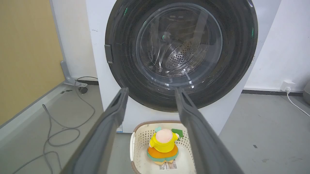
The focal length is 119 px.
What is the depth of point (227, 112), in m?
0.56
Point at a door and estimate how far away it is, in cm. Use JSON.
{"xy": [237, 60], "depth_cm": 40.1}
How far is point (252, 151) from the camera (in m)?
0.61
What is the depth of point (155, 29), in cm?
41.8
